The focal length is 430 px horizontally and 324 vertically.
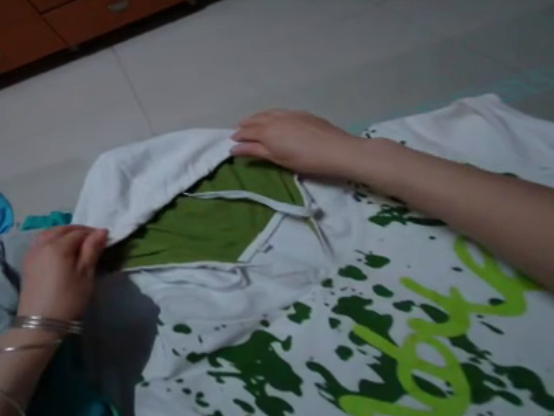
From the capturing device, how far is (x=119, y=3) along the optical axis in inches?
46.94

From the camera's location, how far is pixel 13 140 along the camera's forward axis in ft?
4.133

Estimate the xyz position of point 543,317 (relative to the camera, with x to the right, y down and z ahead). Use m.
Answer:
(0.168, 0.090, 0.369)

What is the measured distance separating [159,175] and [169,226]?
7.3cm

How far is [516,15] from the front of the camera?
108.6cm

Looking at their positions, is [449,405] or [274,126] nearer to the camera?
[449,405]

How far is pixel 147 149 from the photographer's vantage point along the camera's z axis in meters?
0.475

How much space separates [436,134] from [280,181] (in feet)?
0.512

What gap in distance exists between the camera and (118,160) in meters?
0.460

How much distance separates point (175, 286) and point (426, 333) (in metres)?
0.190

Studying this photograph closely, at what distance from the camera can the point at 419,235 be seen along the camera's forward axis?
40.8 centimetres

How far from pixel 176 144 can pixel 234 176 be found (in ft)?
0.292

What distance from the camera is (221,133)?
1.602 feet

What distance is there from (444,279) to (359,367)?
10.5 cm

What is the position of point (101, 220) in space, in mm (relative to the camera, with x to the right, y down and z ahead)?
(-188, 22, 448)

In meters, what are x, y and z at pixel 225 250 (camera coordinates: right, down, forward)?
(-0.050, 0.052, 0.421)

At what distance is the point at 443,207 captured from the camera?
0.327 meters

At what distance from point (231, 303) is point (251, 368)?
0.195ft

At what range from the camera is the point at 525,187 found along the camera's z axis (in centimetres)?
30.9
